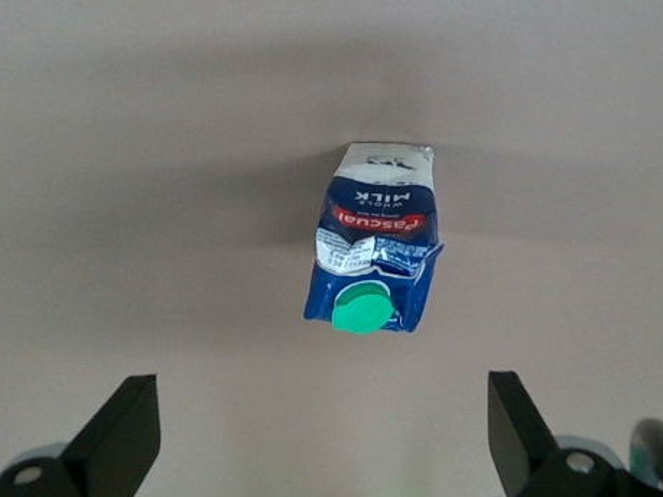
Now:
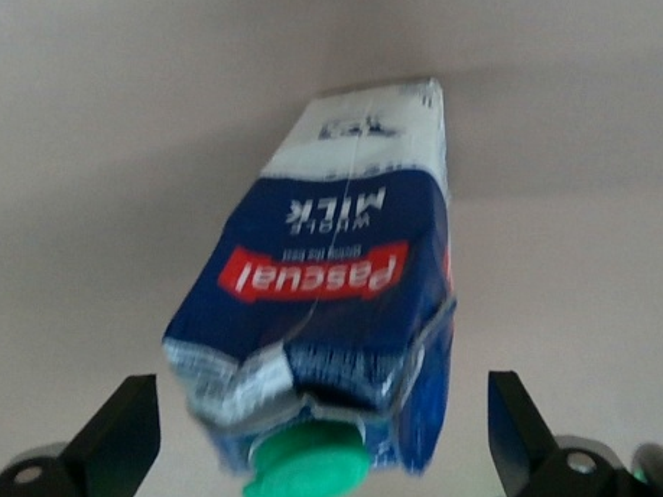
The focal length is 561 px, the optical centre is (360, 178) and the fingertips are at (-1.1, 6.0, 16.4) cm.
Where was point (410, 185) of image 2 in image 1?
[423, 192]
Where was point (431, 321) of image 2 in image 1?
[433, 248]
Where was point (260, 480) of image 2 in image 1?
[345, 304]
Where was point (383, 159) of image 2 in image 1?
[407, 179]
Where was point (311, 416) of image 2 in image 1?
[377, 274]
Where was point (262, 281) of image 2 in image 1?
[349, 220]
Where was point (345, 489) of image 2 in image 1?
[378, 324]
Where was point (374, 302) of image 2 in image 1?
[409, 233]
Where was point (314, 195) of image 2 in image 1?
[368, 190]
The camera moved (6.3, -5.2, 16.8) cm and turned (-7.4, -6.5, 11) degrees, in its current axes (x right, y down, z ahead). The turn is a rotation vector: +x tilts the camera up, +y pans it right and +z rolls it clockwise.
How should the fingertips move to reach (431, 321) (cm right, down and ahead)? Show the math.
Same point in image 1: (433, 248)
Lens distortion: small
Without the rotation = (433, 248) rotated by (7.4, 6.5, -11) degrees = (503, 155)
Disparity in y = 155 - 321 = -166 px
Pixels from centre = 155 - 178 = -23 px
Depth = (focal length · move down - pixels from centre · move ahead) / disparity = (561 · (-5.2) - (-23) · 16.8) / (-166) = (-2917.2 - (-386.4)) / (-166) = -2530.8 / (-166) = 15.2 cm
Right of the camera = (x - centre x) · depth / focal length = (431 - 360) · 15.2 / 561 = 1.9 cm
Down from the camera = (y - centre y) · depth / focal length = (321 - 178) · 15.2 / 561 = 3.9 cm
Offset = (right, down, depth) - fingertips = (1.9, 3.9, 15.2) - (-1.1, 6.0, 16.4) = (3.0, -2.1, -1.2) cm
Between the fingers? no
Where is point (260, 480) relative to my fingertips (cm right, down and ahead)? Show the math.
Same point in image 1: (345, 304)
Lens distortion: small
Without the rotation = (345, 304) rotated by (7.4, 6.5, -11) degrees = (425, 225)
Disparity in y = 225 - 480 = -255 px
Pixels from centre = 225 - 178 = 47 px
Depth = (focal length · move down - pixels from centre · move ahead) / disparity = (561 · (-5.2) - 47 · 16.8) / (-255) = (-2917.2 - 789.6) / (-255) = -3706.8 / (-255) = 14.5 cm
Right of the camera = (x - centre x) · depth / focal length = (260 - 360) · 14.5 / 561 = -2.6 cm
Down from the camera = (y - centre y) · depth / focal length = (480 - 178) · 14.5 / 561 = 7.8 cm
Offset = (right, down, depth) - fingertips = (-2.6, 7.8, 14.5) - (-1.1, 6.0, 16.4) = (-1.5, 1.8, -1.9) cm
Between the fingers? maybe
